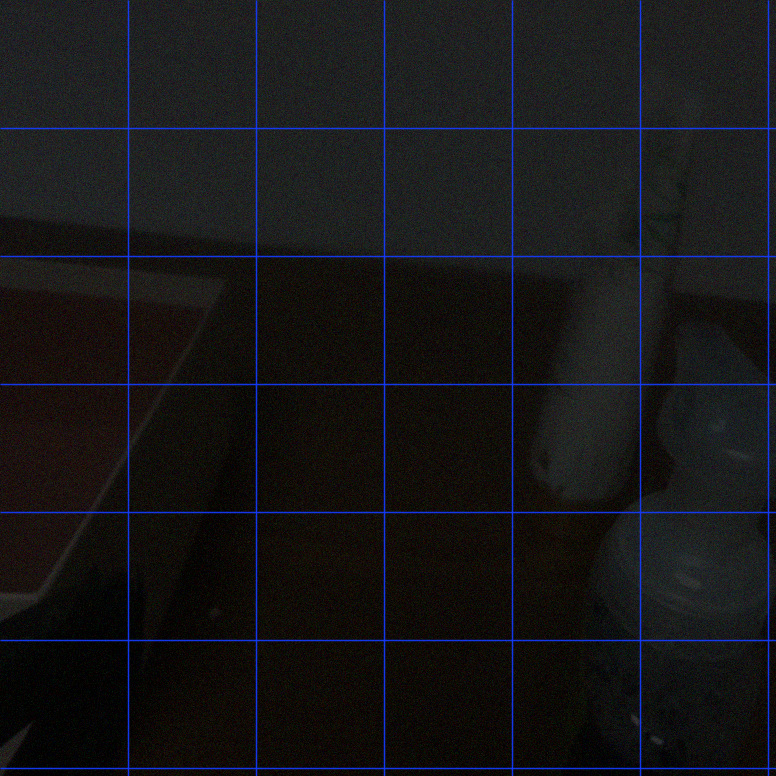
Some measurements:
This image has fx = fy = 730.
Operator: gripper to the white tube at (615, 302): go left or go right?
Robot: right
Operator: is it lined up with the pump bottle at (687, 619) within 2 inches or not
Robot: no
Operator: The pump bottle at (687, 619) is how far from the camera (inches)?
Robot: approx. 6.5 inches
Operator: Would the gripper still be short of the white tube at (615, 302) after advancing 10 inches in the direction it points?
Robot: no
